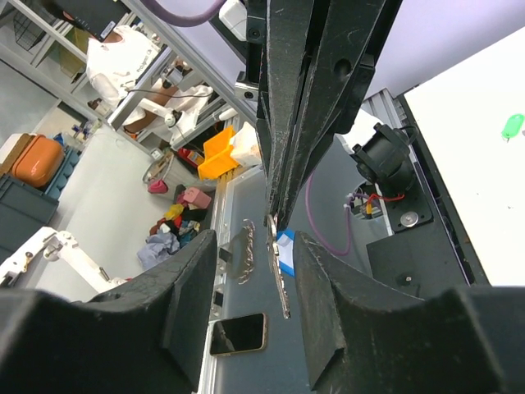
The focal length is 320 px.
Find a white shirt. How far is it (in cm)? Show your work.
Pixel: (116, 63)
Edge pixels: (93, 86), (135, 31)
Size in the image = √((135 − 93)² + (86 − 31)²) = 69 px
Physical size ≈ 29.8 cm
Depth = focal length × physical size / size in the image = 320 × 29.8 / 69 = 138.2 cm
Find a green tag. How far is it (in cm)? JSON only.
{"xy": [513, 127], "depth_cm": 52.6}
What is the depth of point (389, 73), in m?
0.745
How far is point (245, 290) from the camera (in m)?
0.729
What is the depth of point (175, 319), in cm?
7.0
